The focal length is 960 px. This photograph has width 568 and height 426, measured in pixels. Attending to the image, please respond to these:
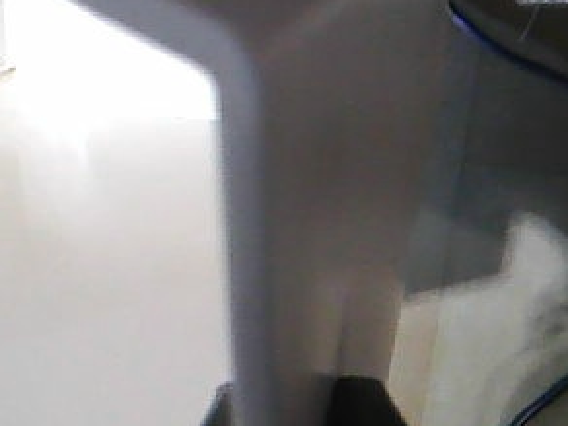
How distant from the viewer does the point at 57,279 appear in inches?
14.71

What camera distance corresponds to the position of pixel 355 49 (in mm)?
134

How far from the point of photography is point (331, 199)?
4.90 inches

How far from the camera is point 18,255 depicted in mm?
389

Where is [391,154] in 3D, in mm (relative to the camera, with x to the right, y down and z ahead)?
(25, -14, 224)

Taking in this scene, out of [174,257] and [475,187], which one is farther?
[475,187]

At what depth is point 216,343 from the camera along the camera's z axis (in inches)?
13.55

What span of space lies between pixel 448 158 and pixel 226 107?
1.979 feet

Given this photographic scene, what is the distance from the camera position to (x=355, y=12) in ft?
0.42

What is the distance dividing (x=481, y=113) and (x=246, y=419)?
596 millimetres

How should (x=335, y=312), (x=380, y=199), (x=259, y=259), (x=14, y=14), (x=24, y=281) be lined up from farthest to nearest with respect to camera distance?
(x=14, y=14)
(x=24, y=281)
(x=380, y=199)
(x=335, y=312)
(x=259, y=259)

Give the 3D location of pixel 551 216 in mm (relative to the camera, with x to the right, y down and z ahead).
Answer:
(187, 3, 668)

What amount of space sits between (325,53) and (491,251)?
1.927ft

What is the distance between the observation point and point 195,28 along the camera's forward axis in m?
0.08

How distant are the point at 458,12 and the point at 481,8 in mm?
16

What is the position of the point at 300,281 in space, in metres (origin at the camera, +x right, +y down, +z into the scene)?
(0.002, 0.007, 0.098)

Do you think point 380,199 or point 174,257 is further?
point 174,257

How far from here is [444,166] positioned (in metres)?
0.67

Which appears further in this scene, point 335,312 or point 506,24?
point 506,24

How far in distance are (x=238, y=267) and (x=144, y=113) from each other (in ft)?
1.53

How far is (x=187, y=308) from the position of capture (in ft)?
1.18

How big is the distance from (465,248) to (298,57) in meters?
0.60

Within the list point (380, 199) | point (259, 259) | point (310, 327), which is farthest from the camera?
point (380, 199)
